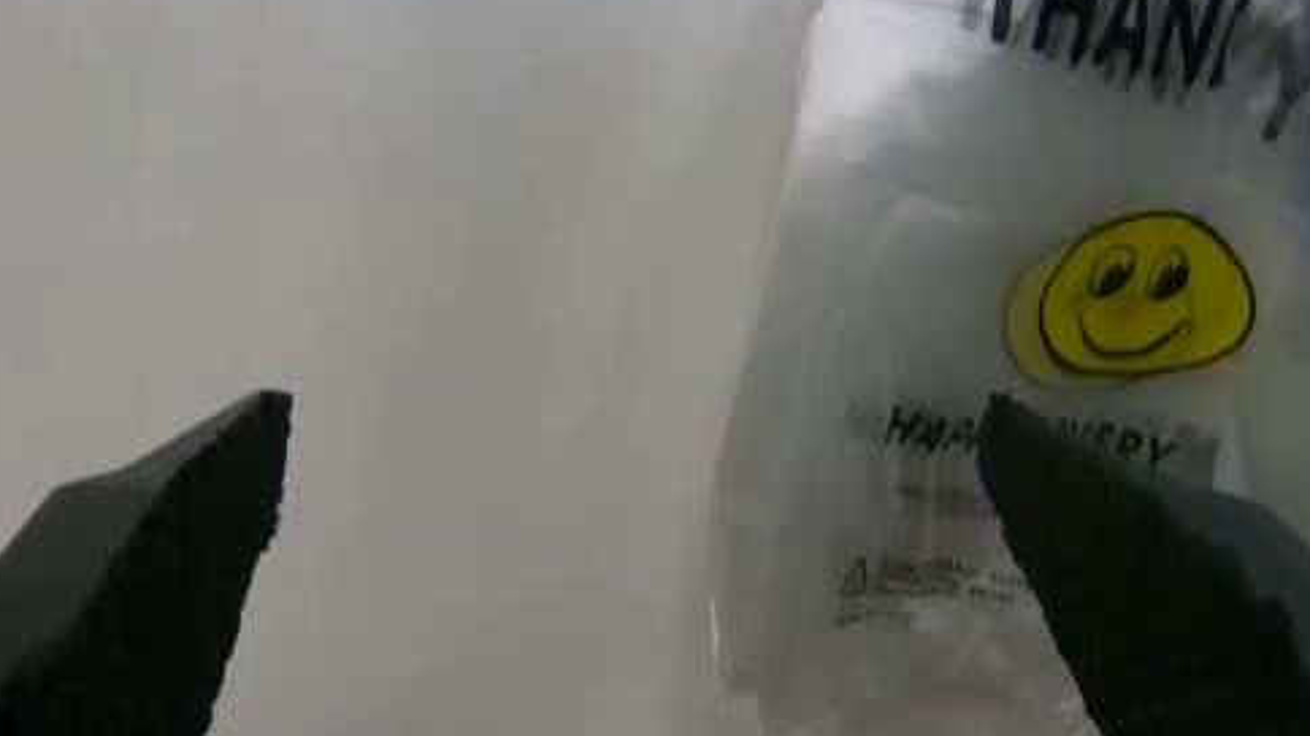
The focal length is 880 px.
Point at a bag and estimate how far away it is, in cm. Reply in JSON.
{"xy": [1108, 174], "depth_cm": 35.8}
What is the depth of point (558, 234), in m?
0.428
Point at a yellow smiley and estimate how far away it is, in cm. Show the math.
Position in the image: (1148, 293)
Opposite edges: (1005, 319), (1250, 276)
Size in the image = √((1250 − 1005)² + (319 − 276)²) = 249 px
Physical size ≈ 11.1 cm
Distance from the camera = focal length × physical size ÷ size in the image = 880 × 11.1 ÷ 249 = 39.2 cm
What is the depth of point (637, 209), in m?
0.422
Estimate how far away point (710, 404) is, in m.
0.450
